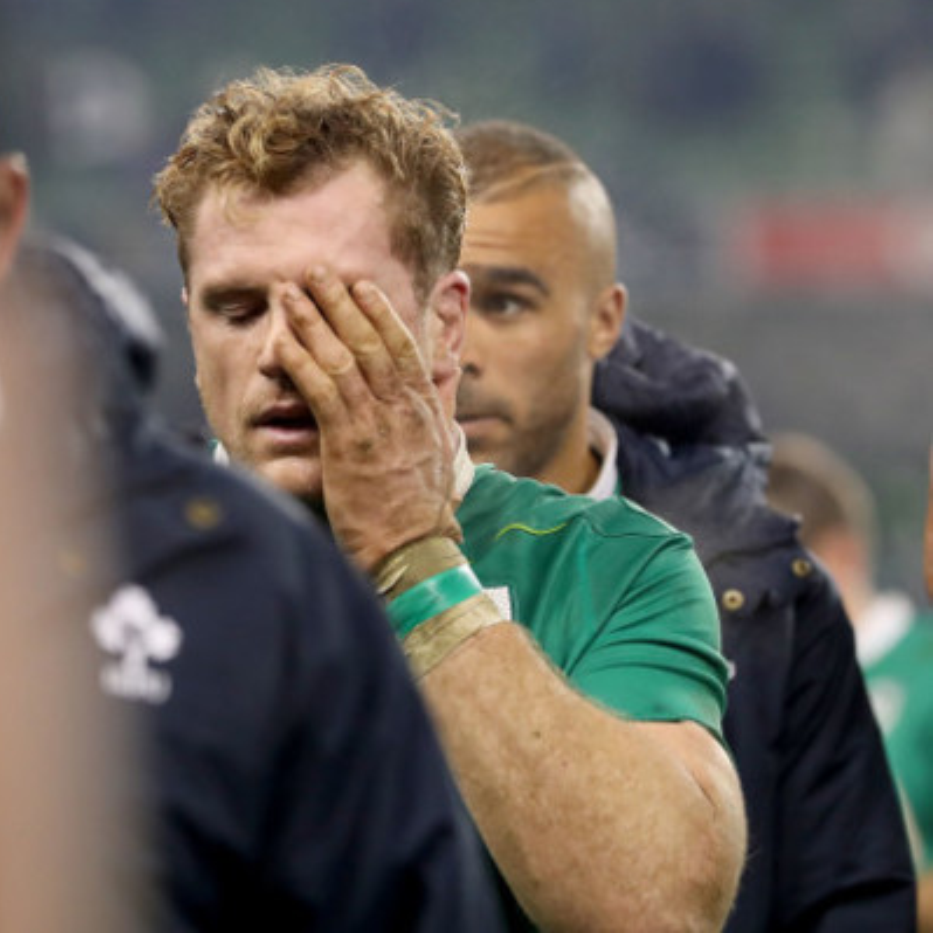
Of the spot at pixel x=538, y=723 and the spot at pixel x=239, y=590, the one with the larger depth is the spot at pixel x=538, y=723.
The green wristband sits 2.35m from the camera.
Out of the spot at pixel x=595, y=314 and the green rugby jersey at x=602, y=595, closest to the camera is the green rugby jersey at x=602, y=595.
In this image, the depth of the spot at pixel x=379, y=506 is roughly 2.40m.
